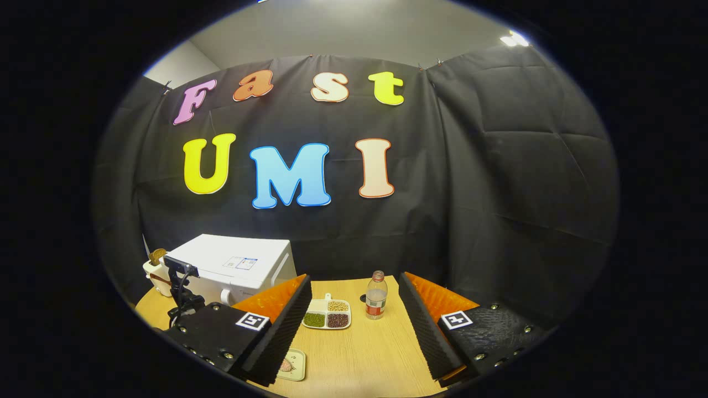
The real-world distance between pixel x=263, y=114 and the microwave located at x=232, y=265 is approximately 27 inches.
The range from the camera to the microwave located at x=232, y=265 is 14 inches.
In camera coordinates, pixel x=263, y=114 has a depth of 24 inches.
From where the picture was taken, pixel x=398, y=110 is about 28 inches away.
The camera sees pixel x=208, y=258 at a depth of 14 inches.
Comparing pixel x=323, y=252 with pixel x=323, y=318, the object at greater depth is pixel x=323, y=252.
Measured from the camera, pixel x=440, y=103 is 25 inches away.
